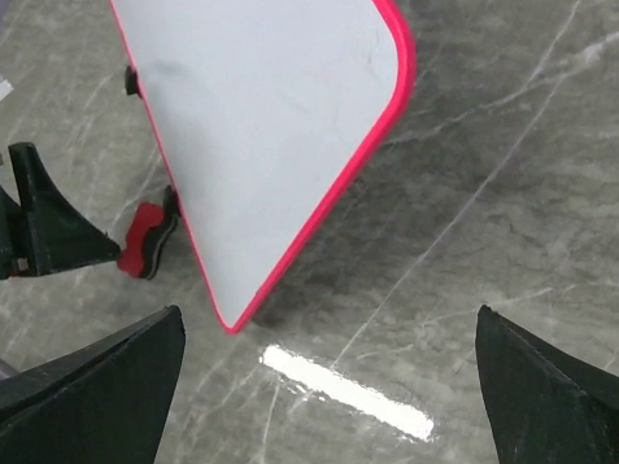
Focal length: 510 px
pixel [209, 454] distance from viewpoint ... 443 mm.
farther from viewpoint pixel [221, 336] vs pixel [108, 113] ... Pixel [108, 113].
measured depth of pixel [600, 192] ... 332 mm.
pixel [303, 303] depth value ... 425 mm.
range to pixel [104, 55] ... 611 mm.
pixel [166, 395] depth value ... 137 mm.
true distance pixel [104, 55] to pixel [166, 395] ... 570 mm.
